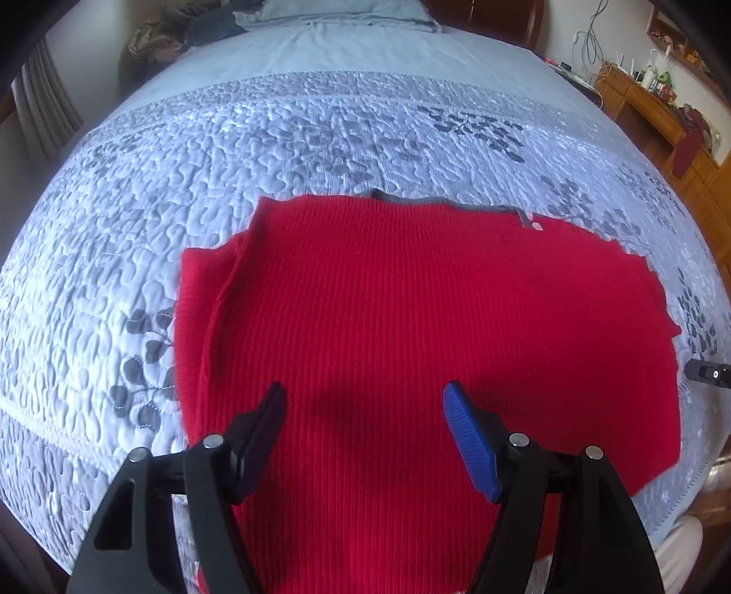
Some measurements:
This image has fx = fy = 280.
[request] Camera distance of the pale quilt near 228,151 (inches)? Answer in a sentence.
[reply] That's 10.4 inches.
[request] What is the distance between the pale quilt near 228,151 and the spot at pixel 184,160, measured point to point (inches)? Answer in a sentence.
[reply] I get 2.3 inches.
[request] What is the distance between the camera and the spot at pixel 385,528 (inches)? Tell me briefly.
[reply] Roughly 4.3 inches from the viewpoint.
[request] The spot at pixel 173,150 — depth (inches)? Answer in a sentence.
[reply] It's 10.3 inches away.
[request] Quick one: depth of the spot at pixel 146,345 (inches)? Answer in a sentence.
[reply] That's 6.0 inches.
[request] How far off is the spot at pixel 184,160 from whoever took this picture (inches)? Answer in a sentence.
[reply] I'd say 10.0 inches.
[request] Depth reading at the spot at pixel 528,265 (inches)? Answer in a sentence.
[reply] The depth is 7.9 inches.
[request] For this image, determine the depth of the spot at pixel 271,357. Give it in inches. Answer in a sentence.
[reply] I'd estimate 5.7 inches.
